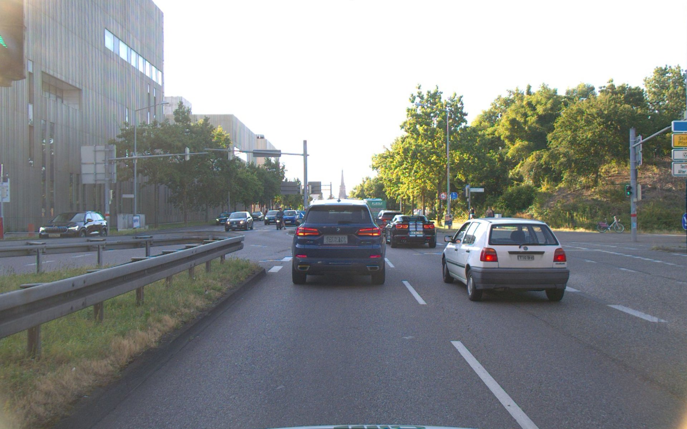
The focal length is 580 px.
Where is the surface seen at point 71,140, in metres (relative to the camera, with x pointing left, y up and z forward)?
(24.50, 5.92, 51.01)

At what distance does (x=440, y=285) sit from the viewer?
1228 centimetres

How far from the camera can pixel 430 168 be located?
50.8 m

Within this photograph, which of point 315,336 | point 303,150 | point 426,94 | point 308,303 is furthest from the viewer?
point 426,94

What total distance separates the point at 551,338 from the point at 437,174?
46.2 metres

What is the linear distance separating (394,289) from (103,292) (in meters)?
6.76

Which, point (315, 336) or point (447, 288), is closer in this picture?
point (315, 336)

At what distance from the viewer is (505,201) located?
57.5 metres

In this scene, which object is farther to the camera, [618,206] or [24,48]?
[618,206]

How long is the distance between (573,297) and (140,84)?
6735 centimetres

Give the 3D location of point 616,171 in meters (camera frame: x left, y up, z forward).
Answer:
(-23.87, 3.36, 51.61)

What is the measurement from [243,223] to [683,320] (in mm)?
39153

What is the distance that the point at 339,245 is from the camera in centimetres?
1113

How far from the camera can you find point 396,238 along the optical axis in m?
23.2

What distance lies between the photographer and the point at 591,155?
159 ft

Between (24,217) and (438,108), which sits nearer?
(24,217)

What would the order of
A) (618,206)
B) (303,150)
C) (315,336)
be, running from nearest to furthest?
(315,336) → (303,150) → (618,206)

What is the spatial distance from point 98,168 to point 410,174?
3275cm

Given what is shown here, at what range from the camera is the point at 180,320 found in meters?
7.34

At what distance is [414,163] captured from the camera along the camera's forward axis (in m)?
55.6

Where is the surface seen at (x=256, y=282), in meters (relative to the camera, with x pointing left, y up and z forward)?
(1.95, -1.43, 12.07)

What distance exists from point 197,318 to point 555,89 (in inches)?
2433

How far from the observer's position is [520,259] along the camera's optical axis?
9.39 meters
